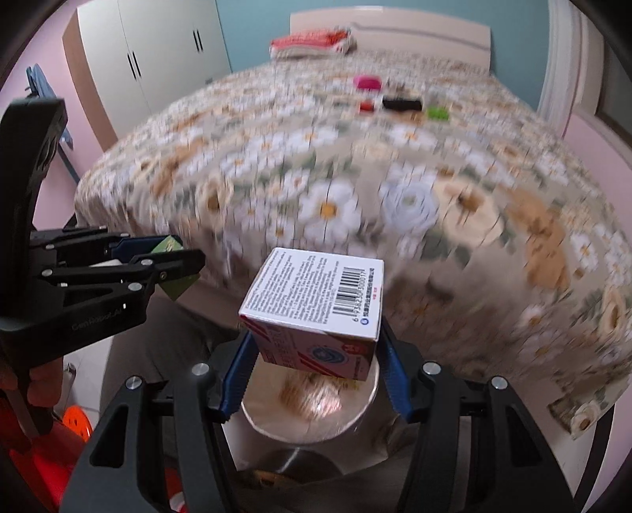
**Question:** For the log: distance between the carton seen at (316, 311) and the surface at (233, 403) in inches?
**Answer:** 1.8

